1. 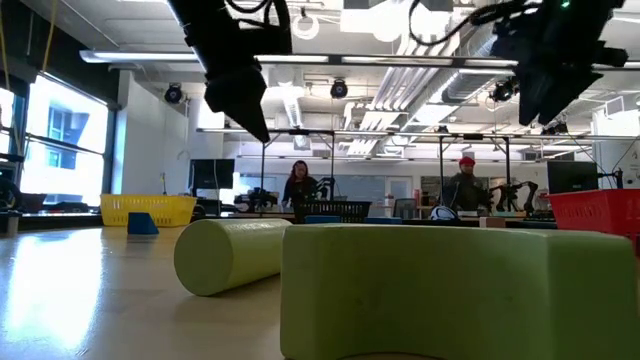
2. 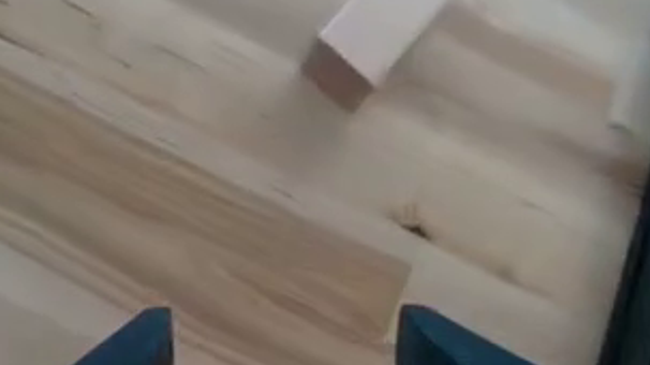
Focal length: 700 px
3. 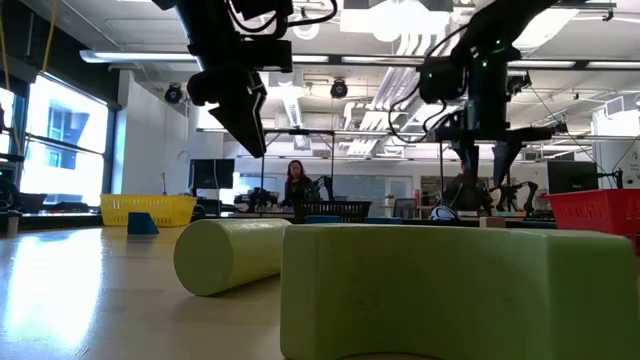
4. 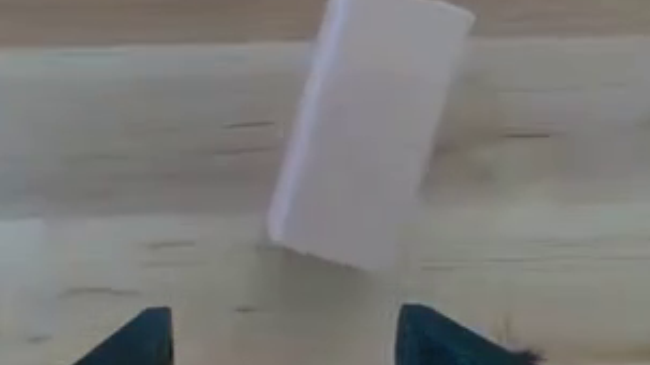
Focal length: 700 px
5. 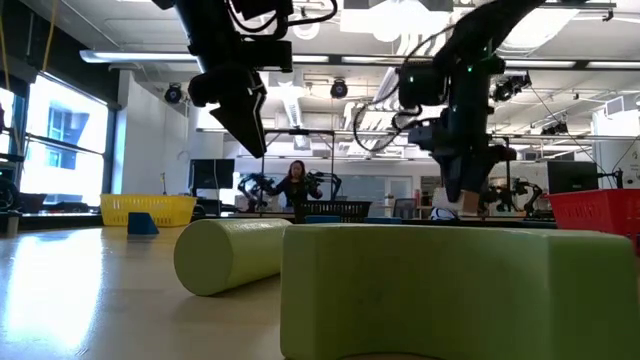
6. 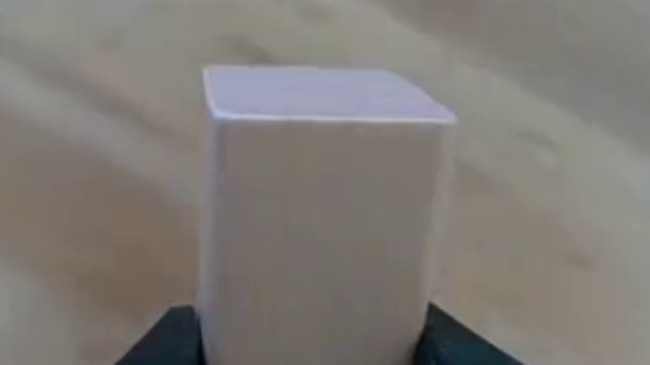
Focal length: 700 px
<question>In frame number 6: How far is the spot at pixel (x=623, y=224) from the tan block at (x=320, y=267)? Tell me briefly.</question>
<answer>Somewhere around 10.1 centimeters.</answer>
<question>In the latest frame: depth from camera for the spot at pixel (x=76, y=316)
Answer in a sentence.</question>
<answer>The camera is 16.1 centimeters from the spot at pixel (x=76, y=316).</answer>
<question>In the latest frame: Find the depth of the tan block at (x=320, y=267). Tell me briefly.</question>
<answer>Looks like 8.8 centimeters.</answer>
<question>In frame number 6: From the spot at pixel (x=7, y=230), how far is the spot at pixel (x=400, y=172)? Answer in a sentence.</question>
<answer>It's about 10.9 centimeters.</answer>
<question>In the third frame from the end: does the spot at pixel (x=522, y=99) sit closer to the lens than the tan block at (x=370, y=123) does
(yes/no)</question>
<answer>No.</answer>
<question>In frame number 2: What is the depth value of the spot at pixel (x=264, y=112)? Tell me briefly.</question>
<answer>About 28.5 centimeters from the camera.</answer>
